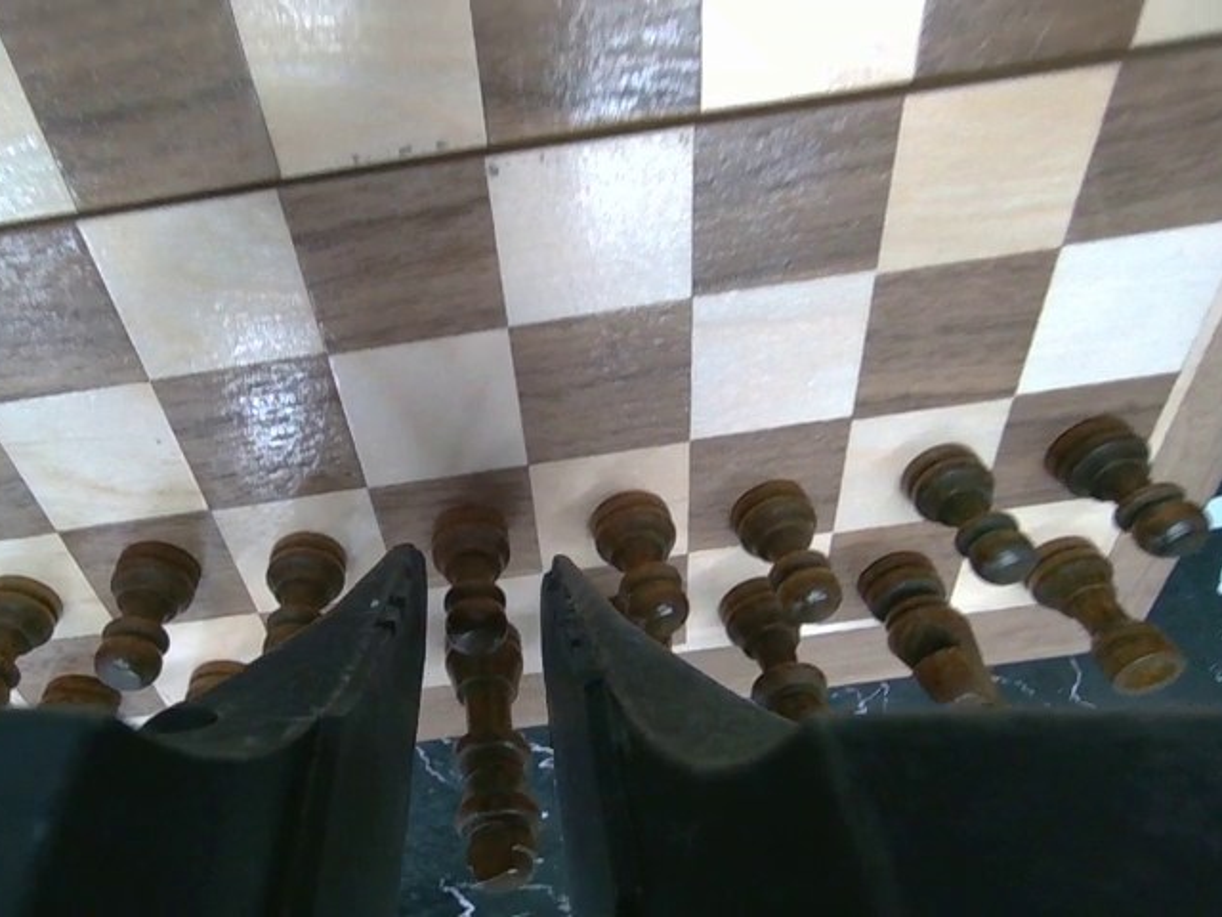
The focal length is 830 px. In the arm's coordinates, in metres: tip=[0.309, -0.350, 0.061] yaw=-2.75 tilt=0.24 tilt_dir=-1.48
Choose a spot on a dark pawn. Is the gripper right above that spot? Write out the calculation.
Dark pawn: pixel (1095, 459)
Going straight down, the gripper lands at: (476, 523)
Offset right in the image: about 0.116 m
Offset up in the image: about 0.013 m
Image right, in the arm's axes = (cos(yaw), sin(yaw)) = (cos(-2.75), sin(-2.75)) = (-0.924, -0.382)
Image up, in the arm's axes = (-sin(yaw), cos(yaw)) = (0.382, -0.924)
Move = offset right * image right + offset up * image up = 0.116 * (-0.924, -0.382) + 0.013 * (0.382, -0.924) = (-0.102, -0.056) m
Target = tip + move = (0.309, -0.350) + (-0.102, -0.056) = (0.207, -0.406) m
Length of the move = sqrt((-0.102)^2 + (-0.056)^2) = 0.116 m
Lined up (within 0.02 m)? 0.116 >= 0.02, so no
